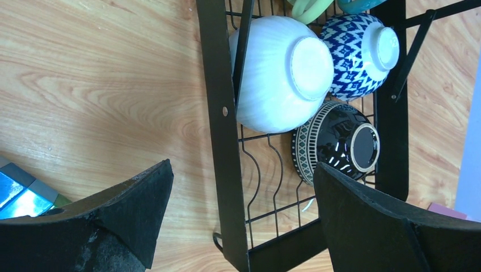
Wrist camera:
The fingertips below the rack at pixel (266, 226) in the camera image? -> No.
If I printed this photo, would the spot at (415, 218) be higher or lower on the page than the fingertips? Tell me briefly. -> In the photo, the spot at (415, 218) appears lower than the fingertips.
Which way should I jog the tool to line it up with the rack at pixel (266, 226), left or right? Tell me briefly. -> Should be right.
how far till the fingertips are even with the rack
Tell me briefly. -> Around 26 millimetres to go.
